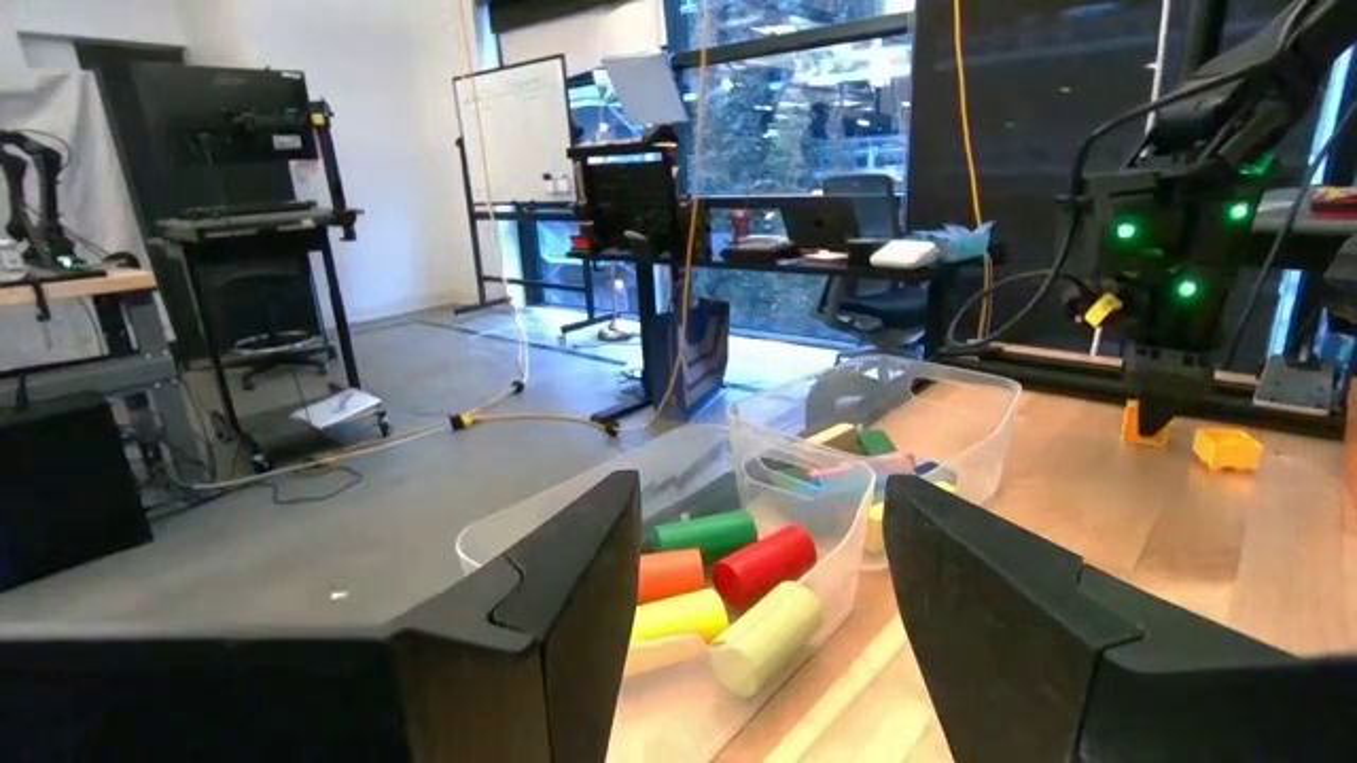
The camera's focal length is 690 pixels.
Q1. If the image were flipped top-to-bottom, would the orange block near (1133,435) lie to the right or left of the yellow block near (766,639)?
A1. Right

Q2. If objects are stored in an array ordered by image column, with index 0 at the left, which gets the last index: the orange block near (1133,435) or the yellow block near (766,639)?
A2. The orange block

